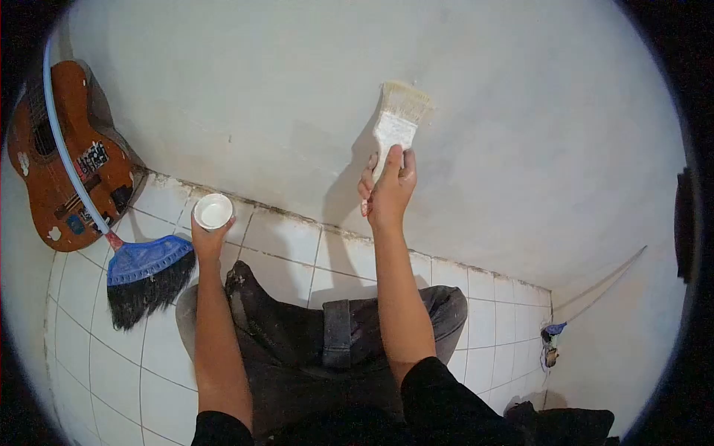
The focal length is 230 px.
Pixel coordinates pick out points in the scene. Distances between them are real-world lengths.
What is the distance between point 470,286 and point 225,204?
0.887 metres

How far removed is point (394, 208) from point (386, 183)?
0.129ft

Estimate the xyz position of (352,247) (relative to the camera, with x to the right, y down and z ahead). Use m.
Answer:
(0.024, 0.064, 0.670)

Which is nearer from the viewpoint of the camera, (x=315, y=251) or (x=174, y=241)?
(x=174, y=241)

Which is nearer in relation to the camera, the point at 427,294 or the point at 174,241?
the point at 174,241

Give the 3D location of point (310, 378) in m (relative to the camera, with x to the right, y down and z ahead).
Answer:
(-0.066, 0.303, 0.377)

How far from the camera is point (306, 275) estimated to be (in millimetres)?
585

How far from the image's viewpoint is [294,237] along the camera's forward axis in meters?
0.613

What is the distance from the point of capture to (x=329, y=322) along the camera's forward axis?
433mm

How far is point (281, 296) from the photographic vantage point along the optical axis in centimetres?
53.0

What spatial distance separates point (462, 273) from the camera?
0.791 metres

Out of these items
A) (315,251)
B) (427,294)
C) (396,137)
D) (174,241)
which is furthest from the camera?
(315,251)

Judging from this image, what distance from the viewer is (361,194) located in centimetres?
35.2

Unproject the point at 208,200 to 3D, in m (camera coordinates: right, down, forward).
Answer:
(-0.310, -0.057, 0.456)

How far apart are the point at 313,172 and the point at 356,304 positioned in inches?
11.90

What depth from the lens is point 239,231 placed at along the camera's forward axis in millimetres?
560

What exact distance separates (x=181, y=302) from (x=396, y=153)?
1.495 feet

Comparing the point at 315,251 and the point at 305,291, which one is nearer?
the point at 305,291

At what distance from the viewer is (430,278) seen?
2.380 ft

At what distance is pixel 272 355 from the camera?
1.205ft

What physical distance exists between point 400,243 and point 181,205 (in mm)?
577

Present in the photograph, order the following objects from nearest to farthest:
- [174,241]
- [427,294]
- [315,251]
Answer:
[174,241]
[427,294]
[315,251]

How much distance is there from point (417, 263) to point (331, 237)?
304 millimetres
